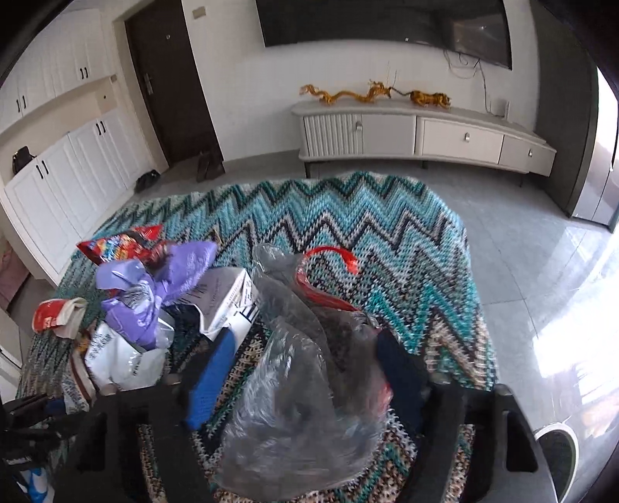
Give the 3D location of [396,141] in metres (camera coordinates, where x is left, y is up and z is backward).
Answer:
(-0.483, 0.680, -1.064)

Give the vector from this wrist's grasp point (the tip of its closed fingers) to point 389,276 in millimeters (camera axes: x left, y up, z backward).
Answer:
(-64, 31, -49)

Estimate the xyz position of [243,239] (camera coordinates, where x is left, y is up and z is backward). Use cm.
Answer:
(6.4, 3.1, -23.9)

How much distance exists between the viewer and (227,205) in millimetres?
289

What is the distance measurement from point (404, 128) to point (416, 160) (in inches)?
14.61

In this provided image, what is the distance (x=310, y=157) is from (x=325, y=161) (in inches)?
6.12

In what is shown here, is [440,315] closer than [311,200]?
Yes

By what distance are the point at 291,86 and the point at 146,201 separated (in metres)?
1.208

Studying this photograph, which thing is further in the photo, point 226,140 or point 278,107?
point 226,140

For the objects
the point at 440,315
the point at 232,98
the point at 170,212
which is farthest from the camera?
the point at 232,98

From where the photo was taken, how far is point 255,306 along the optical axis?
0.166 m

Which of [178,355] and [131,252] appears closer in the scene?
[178,355]

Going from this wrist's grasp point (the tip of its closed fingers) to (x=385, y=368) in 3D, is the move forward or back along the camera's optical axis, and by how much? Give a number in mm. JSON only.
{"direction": "back", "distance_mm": 40}

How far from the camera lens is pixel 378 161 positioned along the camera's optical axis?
1.350m

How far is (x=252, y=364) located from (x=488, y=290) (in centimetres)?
84.7

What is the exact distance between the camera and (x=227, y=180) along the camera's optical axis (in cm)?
146.5

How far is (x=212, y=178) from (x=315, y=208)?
1.580 m

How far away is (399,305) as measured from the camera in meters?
0.161

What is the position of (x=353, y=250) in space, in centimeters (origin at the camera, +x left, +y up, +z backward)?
(-4.2, 1.7, -20.6)

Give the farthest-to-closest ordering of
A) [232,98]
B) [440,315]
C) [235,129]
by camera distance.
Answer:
[235,129]
[232,98]
[440,315]

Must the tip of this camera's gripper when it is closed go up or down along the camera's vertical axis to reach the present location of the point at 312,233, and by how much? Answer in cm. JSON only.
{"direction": "up", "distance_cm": 7.1}

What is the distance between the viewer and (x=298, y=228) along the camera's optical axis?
9.28 inches

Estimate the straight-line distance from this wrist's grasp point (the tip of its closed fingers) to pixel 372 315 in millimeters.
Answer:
55

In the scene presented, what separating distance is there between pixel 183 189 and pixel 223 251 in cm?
166.2

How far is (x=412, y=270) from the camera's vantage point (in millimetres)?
179

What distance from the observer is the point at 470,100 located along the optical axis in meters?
0.961

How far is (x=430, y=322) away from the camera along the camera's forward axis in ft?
0.480
